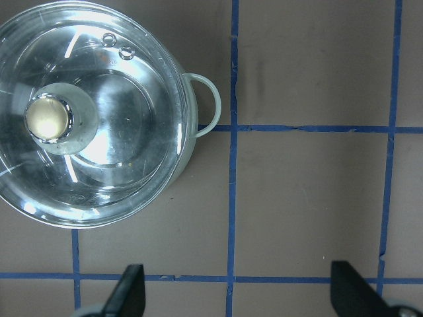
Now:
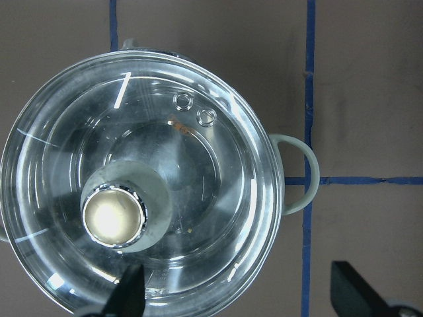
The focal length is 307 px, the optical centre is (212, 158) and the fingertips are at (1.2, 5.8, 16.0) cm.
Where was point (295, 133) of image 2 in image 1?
[222, 87]
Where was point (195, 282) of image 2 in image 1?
[123, 196]
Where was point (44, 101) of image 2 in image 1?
[2, 42]
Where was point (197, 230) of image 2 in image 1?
[136, 163]
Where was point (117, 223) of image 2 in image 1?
[49, 122]
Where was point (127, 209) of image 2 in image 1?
[57, 111]
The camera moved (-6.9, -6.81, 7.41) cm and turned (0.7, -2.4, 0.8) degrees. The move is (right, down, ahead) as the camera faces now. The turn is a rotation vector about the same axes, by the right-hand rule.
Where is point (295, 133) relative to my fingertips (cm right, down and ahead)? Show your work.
In image 1: (222, 87)
Lens distortion: small
With the camera's turn undone = (222, 87) rotated by (-0.7, 2.4, -0.8) degrees = (234, 91)
Parallax in x = 234 - 295 = -61 px
Pixels from centre = 234 - 212 = 22 px
Depth = (focal length × move right - pixels from centre × move ahead) / parallax = (307 × (-6.9) - 22 × 7.41) / (-61) = (-2118.3 - 163.02) / (-61) = -2281.32 / (-61) = 37.4 cm
Right of the camera = (x - centre x) × depth / focal length = (295 - 212) × 37.4 / 307 = 10.1 cm
Down from the camera = (y - centre y) × depth / focal length = (133 - 158) × 37.4 / 307 = -3.0 cm
Offset = (right, down, depth) - fingertips = (10.1, -3.0, 37.4) - (1.2, 5.8, 16.0) = (8.9, -8.8, 21.4) cm
Between the fingers? no
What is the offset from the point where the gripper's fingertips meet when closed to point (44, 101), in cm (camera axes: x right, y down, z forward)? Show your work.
In image 1: (2, 42)
Lens distortion: small
With the camera's turn undone = (2, 42) rotated by (-0.7, 2.4, -0.8) degrees = (20, 52)
Parallax in y = 52 - 101 = -49 px
Pixels from centre = 52 - 158 = -106 px
Depth = (focal length × move down - pixels from centre × move ahead) / parallax = (307 × (-6.81) - (-106) × 7.41) / (-49) = (-2090.67 - (-785.46)) / (-49) = -1305.21 / (-49) = 26.6 cm
Right of the camera = (x - centre x) × depth / focal length = (44 - 212) × 26.6 / 307 = -14.6 cm
Down from the camera = (y - centre y) × depth / focal length = (101 - 158) × 26.6 / 307 = -4.9 cm
Offset = (right, down, depth) - fingertips = (-14.6, -4.9, 26.6) - (1.2, 5.8, 16.0) = (-15.8, -10.7, 10.6) cm
Between the fingers? no
